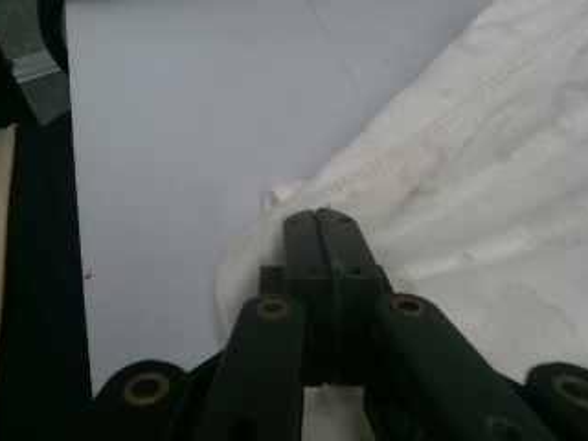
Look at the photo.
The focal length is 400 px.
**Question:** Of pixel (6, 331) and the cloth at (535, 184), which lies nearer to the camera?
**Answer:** The cloth at (535, 184).

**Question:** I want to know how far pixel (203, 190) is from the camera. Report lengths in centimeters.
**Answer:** 14.0 centimeters.

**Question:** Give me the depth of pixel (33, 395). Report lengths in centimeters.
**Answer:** 18.2 centimeters.

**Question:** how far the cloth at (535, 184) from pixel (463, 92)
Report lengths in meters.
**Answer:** 0.038 meters.

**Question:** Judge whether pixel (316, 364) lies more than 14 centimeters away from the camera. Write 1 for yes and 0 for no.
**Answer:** 0

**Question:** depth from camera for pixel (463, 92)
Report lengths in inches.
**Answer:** 5.3 inches.

